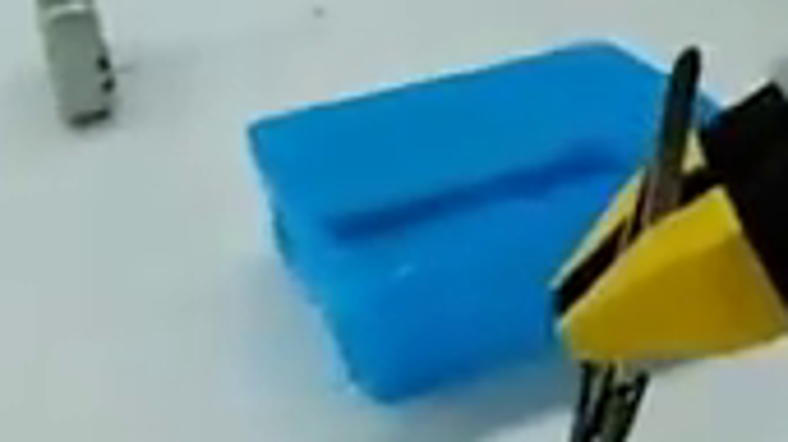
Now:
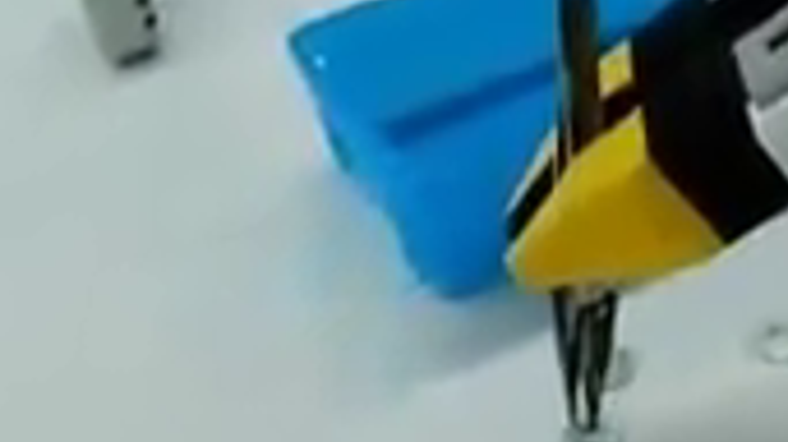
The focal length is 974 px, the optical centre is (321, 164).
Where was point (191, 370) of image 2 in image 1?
[132, 439]
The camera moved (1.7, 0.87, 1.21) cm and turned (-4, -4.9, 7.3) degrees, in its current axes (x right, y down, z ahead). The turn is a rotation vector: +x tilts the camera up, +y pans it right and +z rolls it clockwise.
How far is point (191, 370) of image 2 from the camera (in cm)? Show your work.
In image 1: (132, 439)
Lens distortion: too large to triangulate
Estimated depth ≈ 30.5 cm
